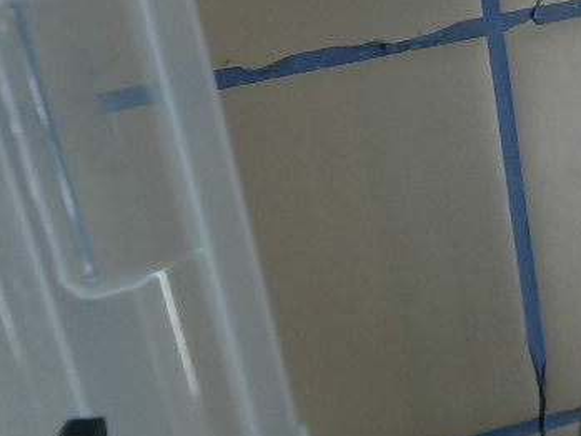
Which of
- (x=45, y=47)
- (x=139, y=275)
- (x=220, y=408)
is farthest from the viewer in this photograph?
(x=220, y=408)

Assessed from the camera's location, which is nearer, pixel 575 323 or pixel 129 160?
pixel 129 160

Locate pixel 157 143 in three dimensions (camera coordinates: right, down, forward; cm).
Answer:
(-6.8, -3.8, 39.0)

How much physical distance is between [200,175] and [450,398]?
19.6 cm

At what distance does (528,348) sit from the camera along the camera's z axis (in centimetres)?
45.6

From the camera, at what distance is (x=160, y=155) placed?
0.392 m

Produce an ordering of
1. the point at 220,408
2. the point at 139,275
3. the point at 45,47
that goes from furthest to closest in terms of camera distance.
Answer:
1. the point at 220,408
2. the point at 139,275
3. the point at 45,47

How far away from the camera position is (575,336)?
459mm

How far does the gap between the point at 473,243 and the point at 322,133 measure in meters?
0.108

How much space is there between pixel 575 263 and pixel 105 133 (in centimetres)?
27.3

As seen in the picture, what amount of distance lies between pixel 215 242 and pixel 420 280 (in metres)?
0.117

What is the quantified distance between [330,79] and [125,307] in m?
0.161

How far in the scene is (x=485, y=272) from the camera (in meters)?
0.439

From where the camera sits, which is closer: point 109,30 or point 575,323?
point 109,30

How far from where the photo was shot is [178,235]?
405 mm

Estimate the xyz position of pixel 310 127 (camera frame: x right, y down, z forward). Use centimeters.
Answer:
(1.0, -4.8, 40.1)

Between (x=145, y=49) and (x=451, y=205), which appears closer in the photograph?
(x=145, y=49)

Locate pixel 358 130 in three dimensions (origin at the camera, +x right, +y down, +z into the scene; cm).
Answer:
(3.6, -4.6, 40.5)

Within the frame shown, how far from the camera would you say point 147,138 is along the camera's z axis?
1.275 ft

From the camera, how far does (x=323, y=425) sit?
1.468ft

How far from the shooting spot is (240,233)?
1.345 ft

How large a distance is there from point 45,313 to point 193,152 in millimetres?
114

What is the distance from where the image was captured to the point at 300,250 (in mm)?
418
